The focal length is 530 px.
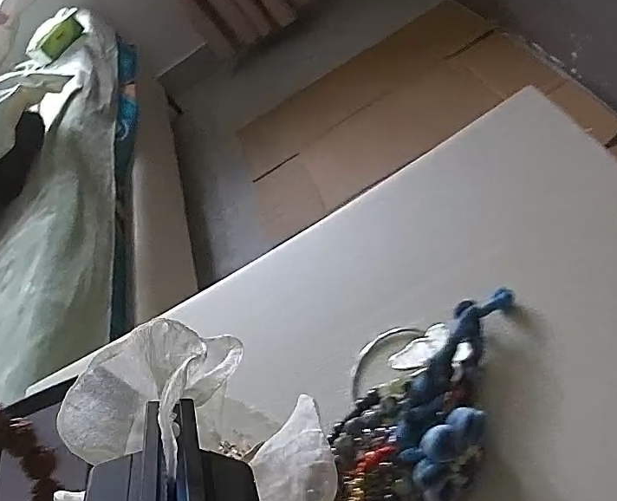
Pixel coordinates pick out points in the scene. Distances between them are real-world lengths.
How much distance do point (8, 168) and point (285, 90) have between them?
85.1cm

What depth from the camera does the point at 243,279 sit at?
349mm

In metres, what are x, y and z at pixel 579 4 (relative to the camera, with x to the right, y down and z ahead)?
(0.467, -0.389, 0.722)

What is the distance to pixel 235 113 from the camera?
1.471 metres

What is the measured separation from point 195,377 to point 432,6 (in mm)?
1405

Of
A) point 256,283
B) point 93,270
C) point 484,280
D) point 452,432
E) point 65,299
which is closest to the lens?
point 452,432

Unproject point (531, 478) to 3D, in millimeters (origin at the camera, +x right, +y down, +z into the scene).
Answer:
(97, 88, 191)

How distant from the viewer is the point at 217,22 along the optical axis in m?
1.511

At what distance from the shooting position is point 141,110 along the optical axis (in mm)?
1212

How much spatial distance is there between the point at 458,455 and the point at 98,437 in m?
0.135

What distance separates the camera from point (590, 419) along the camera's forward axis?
19.2cm

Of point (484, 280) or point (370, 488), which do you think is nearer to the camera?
point (370, 488)

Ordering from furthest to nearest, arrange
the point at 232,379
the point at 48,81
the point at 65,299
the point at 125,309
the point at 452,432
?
the point at 48,81 > the point at 125,309 > the point at 65,299 > the point at 232,379 > the point at 452,432

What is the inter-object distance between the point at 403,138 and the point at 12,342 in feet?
2.734

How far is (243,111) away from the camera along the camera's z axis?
1.453m

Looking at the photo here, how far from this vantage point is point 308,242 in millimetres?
341

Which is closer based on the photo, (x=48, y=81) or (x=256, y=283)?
(x=256, y=283)

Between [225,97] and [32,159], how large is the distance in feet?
2.897

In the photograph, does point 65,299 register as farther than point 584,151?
Yes

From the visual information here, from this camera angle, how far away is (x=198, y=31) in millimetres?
1522

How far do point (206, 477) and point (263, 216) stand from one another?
3.448ft

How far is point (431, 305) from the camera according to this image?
10.51 inches

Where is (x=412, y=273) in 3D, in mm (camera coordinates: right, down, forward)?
(57, 12, 286)
